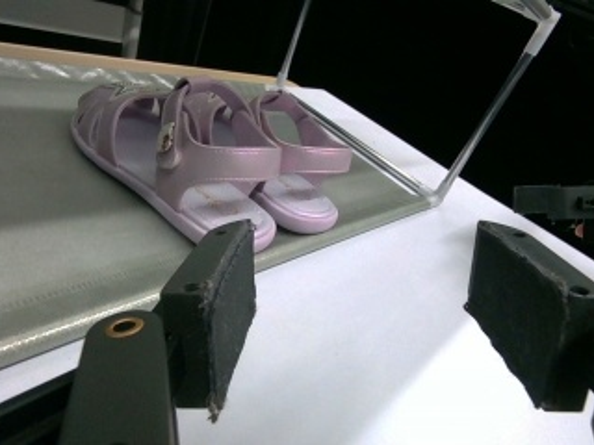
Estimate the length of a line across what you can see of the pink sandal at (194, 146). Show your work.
Real span ≈ 8.5 cm
Edge pixels: (148, 203), (237, 93)
Span in pixels = √((237 − 148)² + (203 − 93)²) = 141 px
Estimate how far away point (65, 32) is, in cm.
139.8
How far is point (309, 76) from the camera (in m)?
1.458
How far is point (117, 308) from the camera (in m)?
0.171
